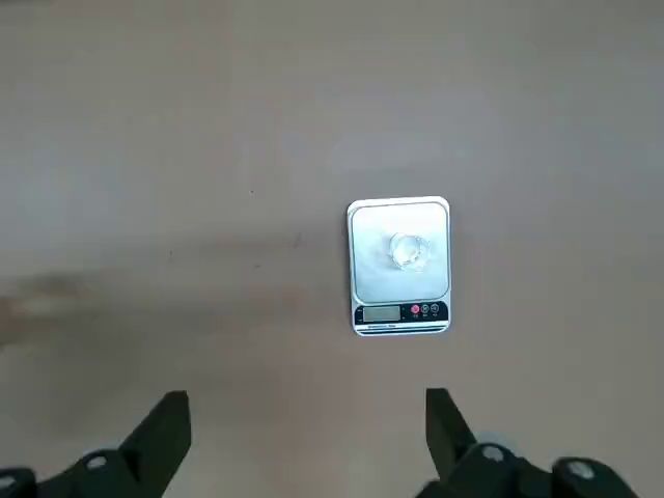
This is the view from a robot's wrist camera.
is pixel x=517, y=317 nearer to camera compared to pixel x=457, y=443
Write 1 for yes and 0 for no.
0
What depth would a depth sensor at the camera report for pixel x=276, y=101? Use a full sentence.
From where the picture was taken, pixel x=276, y=101 is about 57.4cm away.
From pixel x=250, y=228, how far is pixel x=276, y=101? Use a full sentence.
distance from pixel x=250, y=228 to pixel x=276, y=101 is roughly 18.8cm
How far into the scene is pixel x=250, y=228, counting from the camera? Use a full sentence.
In camera coordinates, pixel x=250, y=228 has a depth of 59.9cm.
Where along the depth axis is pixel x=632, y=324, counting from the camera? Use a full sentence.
The z-distance from the camera to pixel x=632, y=324 is 61.0cm.
